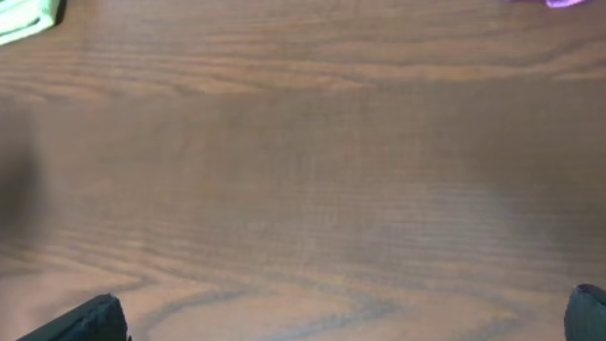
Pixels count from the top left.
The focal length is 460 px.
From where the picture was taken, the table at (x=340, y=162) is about 37 cm away.
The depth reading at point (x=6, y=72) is 57 cm.
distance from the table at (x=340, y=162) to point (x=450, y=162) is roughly 9 cm
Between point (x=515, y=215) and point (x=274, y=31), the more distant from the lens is point (x=274, y=31).
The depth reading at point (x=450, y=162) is 34 cm.
